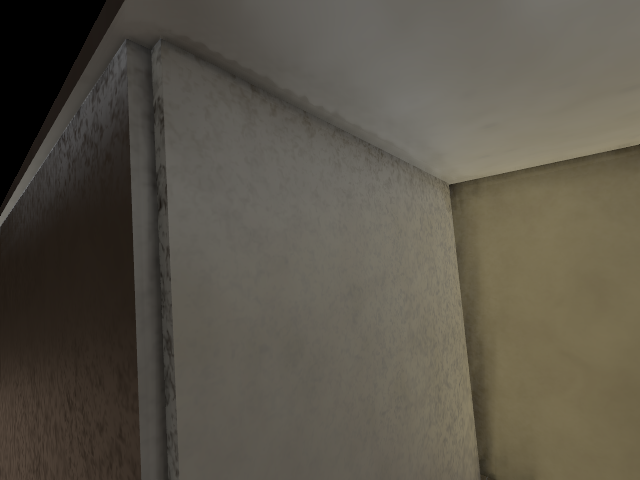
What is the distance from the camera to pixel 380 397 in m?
1.424

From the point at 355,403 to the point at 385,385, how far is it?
0.890 ft

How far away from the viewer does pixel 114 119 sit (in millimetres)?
820

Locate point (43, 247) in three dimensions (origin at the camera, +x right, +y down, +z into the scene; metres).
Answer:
(-1.400, 0.038, 1.503)

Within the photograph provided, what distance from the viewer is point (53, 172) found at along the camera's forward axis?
135.0 centimetres

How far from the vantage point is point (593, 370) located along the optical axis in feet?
6.981

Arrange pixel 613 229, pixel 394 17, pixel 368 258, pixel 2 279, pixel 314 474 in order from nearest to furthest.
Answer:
1. pixel 394 17
2. pixel 314 474
3. pixel 368 258
4. pixel 613 229
5. pixel 2 279

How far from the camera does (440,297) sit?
2.220 m

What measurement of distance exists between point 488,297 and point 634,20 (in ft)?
6.945

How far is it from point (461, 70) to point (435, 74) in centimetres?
8.5

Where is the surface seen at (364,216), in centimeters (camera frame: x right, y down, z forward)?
(22.2, -11.7, 148.3)

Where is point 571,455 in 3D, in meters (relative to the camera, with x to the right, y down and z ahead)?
(1.866, 1.599, 2.202)

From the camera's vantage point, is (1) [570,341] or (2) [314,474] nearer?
(2) [314,474]

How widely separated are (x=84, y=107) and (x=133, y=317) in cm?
78.9

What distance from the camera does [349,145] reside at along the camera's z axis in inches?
56.77

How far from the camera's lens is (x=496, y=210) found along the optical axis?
251.5 centimetres

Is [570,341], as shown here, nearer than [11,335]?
Yes

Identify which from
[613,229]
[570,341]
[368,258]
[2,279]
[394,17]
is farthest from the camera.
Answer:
[2,279]

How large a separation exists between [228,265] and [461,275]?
7.901 ft

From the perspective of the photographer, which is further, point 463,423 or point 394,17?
point 463,423

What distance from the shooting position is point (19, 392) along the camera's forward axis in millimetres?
2072

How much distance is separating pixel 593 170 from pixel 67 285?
10.444 ft

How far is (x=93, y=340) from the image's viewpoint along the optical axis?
3.086ft
